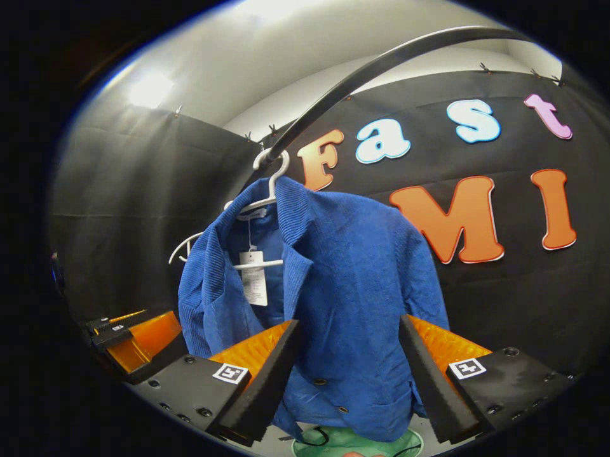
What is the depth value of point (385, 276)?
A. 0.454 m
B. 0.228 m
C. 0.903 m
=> B
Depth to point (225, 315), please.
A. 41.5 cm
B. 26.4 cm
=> B
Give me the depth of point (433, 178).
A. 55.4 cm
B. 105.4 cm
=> A
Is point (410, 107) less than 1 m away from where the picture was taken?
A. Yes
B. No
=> A
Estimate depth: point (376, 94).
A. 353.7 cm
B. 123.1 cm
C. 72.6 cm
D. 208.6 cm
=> C
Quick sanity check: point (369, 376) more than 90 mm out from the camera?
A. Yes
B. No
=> A
